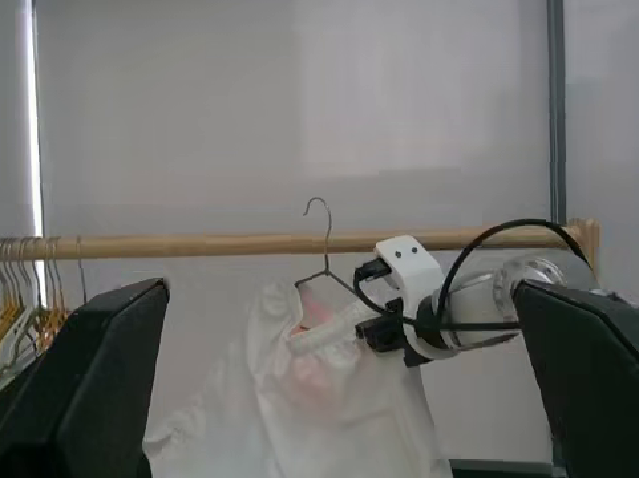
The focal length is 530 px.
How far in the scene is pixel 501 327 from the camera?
0.39m

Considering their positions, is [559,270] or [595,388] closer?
[595,388]

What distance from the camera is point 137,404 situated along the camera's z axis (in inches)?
3.22

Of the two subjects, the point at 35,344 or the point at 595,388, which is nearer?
the point at 595,388

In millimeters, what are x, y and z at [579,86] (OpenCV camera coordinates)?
(453, -265, 949)

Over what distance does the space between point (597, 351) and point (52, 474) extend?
0.253 ft

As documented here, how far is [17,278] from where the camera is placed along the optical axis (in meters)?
0.67

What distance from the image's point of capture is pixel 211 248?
2.157ft

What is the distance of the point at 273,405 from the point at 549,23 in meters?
0.84

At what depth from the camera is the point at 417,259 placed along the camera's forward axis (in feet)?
1.50

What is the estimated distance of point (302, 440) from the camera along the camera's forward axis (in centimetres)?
61.1

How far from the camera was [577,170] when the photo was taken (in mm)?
949

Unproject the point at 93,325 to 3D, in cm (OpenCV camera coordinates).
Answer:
(-3.3, 1.3, 7.3)

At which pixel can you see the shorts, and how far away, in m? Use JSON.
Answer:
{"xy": [323, 461], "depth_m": 0.594}

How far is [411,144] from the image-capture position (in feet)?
3.40

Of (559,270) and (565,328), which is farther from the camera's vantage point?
(559,270)

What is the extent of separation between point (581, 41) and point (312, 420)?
2.618ft

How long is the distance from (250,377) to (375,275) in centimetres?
27.3

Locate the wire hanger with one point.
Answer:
[327, 268]
